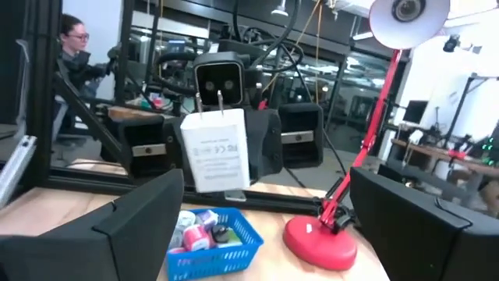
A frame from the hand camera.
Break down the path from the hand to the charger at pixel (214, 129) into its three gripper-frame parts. left: 3.0 cm, then up: 1.0 cm, then forward: 4.2 cm
